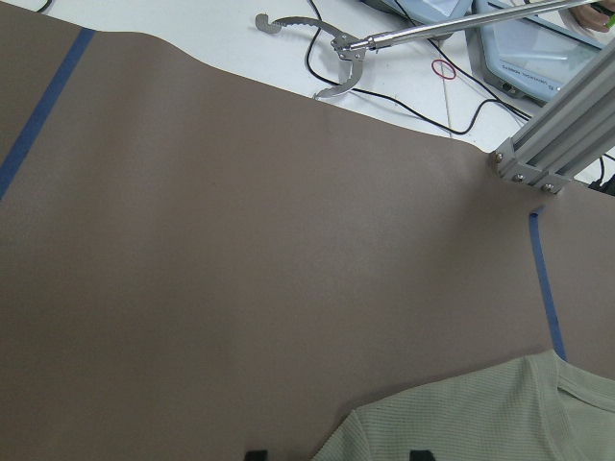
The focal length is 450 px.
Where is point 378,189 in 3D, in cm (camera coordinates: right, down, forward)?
(5.7, -3.5, 36.3)

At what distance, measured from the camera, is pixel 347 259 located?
319mm

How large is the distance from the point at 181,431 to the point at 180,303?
0.071 metres

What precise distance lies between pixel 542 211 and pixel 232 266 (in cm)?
29.7

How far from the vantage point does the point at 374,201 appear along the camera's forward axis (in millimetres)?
355

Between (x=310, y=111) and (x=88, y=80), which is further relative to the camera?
(x=310, y=111)

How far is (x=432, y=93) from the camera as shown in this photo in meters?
0.640

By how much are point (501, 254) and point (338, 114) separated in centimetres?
18.1

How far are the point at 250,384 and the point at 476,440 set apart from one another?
0.480ft

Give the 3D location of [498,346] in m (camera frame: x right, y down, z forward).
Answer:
(0.137, 0.082, 0.323)

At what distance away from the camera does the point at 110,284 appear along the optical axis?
258 millimetres

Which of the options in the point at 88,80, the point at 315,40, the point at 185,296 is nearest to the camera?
the point at 185,296

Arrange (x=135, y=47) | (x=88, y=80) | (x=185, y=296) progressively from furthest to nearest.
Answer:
(x=135, y=47) → (x=88, y=80) → (x=185, y=296)

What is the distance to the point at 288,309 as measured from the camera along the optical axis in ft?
0.936

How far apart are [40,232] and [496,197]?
356 mm

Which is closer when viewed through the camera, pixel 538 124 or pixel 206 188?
pixel 206 188

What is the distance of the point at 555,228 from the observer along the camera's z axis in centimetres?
40.9

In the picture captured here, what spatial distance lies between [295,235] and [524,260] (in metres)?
0.201

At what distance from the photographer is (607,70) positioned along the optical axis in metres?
0.319

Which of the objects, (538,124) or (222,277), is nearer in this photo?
(222,277)

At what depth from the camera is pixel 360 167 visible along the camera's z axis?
1.210 feet

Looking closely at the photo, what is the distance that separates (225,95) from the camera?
36.1 centimetres

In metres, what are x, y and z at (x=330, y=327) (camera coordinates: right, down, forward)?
(0.014, 0.061, 0.288)
